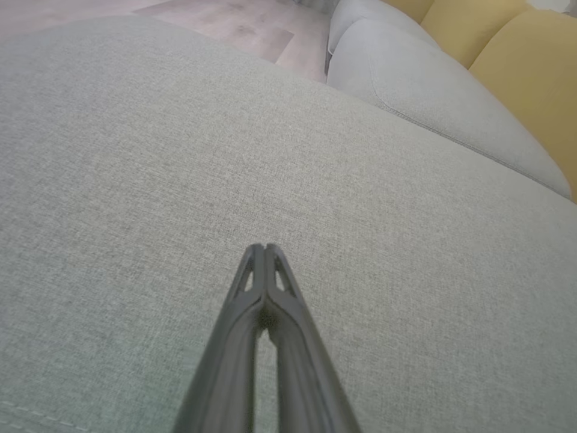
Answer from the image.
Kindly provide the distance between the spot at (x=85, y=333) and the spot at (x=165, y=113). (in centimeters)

17.2cm.

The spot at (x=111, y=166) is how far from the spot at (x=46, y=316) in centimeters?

9.7cm.

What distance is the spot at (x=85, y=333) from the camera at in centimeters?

12.0cm.

